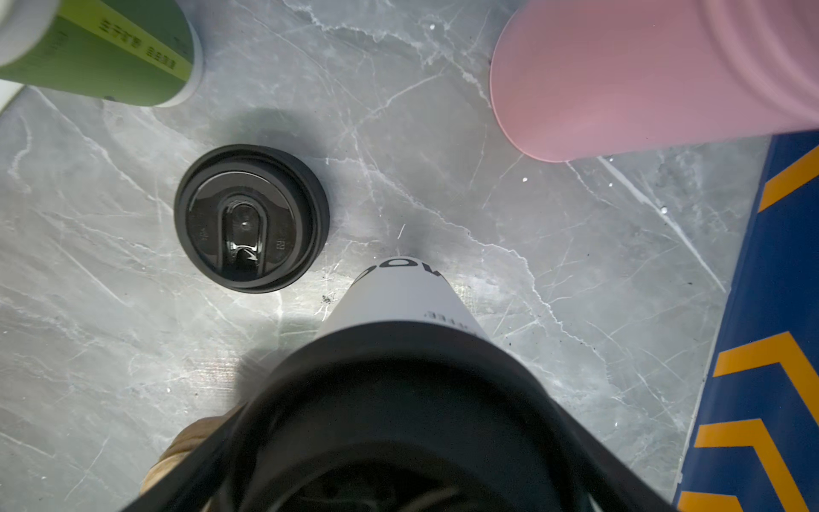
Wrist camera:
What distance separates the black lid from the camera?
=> Roughly 17.2 cm.
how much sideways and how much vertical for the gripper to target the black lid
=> Left: 9.1 cm; up: 3.1 cm.
